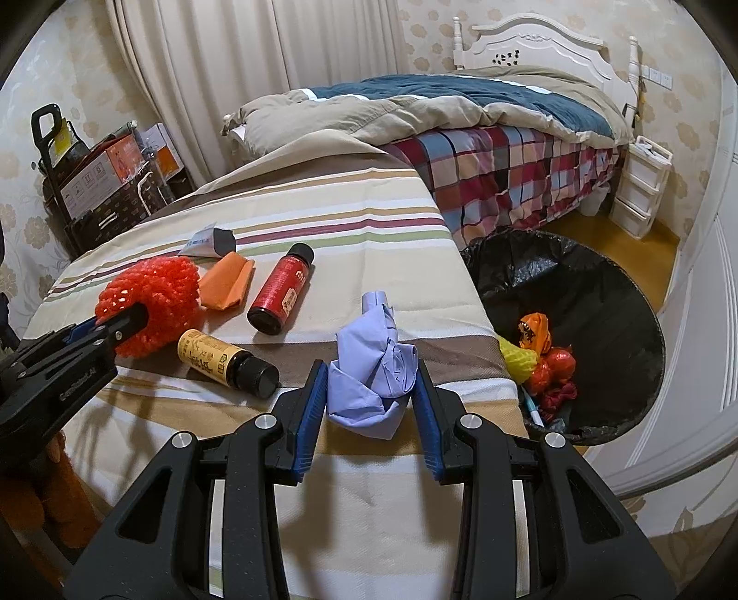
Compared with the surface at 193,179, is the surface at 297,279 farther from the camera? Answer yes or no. no
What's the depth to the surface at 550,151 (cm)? 65.6 centimetres
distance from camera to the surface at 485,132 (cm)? 52.2 centimetres
